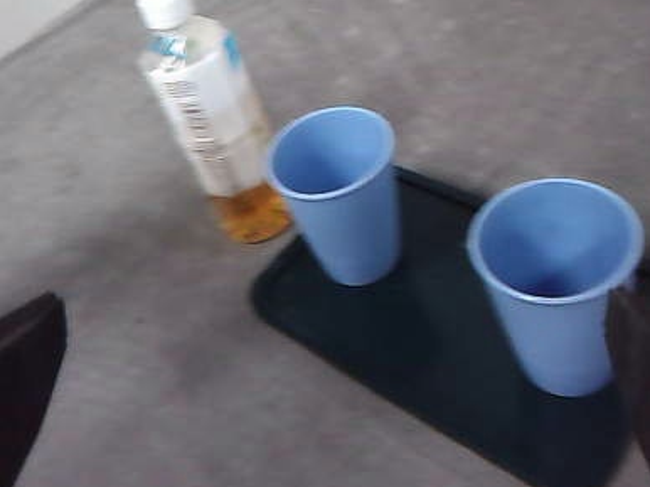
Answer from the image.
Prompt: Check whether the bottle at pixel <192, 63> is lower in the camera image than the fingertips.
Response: No.

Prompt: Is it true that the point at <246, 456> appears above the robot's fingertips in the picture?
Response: No.

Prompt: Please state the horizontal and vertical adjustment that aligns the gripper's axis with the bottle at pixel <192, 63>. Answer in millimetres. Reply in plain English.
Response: The alignment correction needed for the bottle at pixel <192, 63> in gripper coordinates is 91 mm left and 62 mm down.

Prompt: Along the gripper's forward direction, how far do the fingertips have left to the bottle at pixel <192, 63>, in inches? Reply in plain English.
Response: The along-axis distance from the fingertips to the bottle at pixel <192, 63> works out to 14.3 in.

